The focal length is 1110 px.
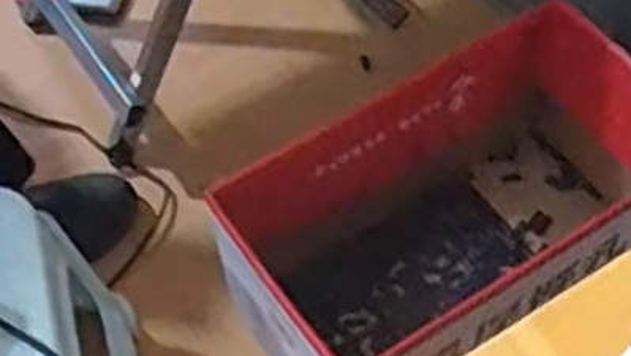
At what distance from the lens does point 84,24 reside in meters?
1.30

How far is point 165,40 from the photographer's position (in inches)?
44.72

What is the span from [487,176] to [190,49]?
386 millimetres

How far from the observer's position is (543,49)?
1.02 metres

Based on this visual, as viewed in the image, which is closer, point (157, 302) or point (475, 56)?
point (475, 56)

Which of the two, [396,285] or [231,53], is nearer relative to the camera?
[396,285]

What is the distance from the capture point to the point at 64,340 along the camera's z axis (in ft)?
2.72

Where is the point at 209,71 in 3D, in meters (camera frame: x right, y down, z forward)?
(-0.121, -0.121, 1.272)

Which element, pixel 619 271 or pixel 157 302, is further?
pixel 157 302

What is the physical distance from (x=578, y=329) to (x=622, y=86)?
1.802 ft

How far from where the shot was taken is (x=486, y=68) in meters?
1.00

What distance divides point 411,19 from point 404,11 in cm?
1.5

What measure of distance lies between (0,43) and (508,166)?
66.9 centimetres

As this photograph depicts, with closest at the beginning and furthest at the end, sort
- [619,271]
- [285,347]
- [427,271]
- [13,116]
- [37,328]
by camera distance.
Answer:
[619,271], [37,328], [285,347], [427,271], [13,116]

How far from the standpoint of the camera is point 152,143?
121.7 centimetres

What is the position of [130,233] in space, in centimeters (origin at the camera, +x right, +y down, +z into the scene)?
(-19.4, 5.8, 117.1)

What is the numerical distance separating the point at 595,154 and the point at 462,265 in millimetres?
165

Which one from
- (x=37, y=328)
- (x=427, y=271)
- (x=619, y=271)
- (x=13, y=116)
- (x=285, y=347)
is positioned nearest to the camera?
(x=619, y=271)

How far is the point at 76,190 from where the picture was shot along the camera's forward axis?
118.4cm

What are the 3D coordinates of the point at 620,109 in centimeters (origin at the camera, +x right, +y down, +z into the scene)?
(28.0, -6.2, 100.8)

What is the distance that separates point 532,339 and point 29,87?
3.425 ft

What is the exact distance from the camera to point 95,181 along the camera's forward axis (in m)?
1.19

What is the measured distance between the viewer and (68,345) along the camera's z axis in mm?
828
